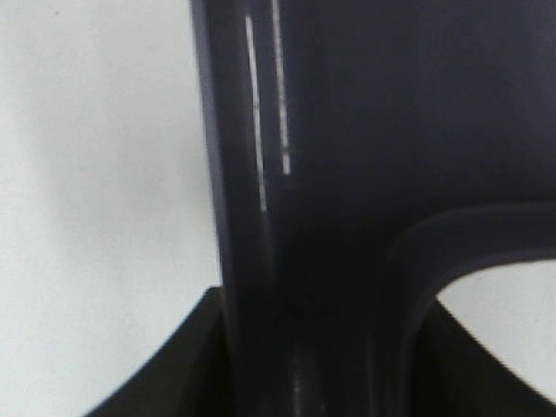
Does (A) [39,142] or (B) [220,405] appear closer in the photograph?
(B) [220,405]

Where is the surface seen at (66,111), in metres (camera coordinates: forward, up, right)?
(0.170, 0.027, -0.058)

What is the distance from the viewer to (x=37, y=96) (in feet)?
0.555

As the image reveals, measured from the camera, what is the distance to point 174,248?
183 mm

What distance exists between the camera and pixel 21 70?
16.7 cm

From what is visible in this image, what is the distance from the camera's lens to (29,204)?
0.592 ft

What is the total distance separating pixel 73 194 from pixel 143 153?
2.4 centimetres

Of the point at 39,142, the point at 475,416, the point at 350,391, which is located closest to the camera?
the point at 475,416

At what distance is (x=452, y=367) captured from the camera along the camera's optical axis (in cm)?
9.0

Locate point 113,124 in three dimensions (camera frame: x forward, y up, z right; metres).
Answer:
(0.171, 0.023, -0.045)

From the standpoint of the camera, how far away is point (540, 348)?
18.8cm

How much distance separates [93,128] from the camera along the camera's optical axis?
0.171m

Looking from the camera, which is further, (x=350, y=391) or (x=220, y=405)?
(x=350, y=391)

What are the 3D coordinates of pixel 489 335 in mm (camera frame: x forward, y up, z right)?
(187, -39, 65)

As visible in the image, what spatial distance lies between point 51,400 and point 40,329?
2.5cm

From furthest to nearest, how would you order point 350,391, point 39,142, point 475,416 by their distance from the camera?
point 39,142, point 350,391, point 475,416

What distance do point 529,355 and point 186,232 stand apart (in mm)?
111

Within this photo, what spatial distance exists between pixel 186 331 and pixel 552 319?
13.0 centimetres

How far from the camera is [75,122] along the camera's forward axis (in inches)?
6.73

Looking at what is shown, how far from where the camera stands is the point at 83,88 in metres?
0.168

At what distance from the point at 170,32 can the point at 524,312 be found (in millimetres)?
130
